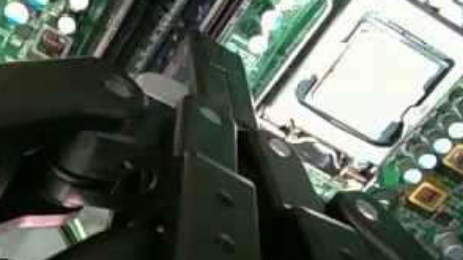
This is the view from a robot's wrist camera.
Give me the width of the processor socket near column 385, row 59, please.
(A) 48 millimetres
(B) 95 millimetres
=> (A)
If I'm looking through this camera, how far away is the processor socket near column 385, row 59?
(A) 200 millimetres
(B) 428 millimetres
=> (A)
